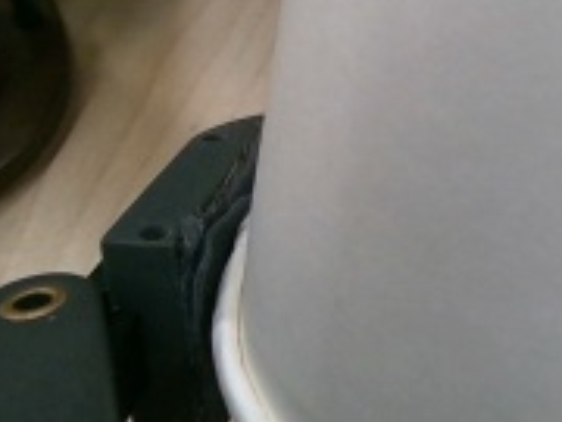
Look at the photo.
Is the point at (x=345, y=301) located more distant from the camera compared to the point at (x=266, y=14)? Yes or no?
no
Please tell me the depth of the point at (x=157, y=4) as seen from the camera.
approximately 239 millimetres
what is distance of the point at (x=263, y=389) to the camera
approximately 76 millimetres
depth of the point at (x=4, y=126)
approximately 202 millimetres
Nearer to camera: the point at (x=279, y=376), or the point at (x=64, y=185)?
the point at (x=279, y=376)
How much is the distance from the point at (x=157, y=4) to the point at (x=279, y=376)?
approximately 193 millimetres
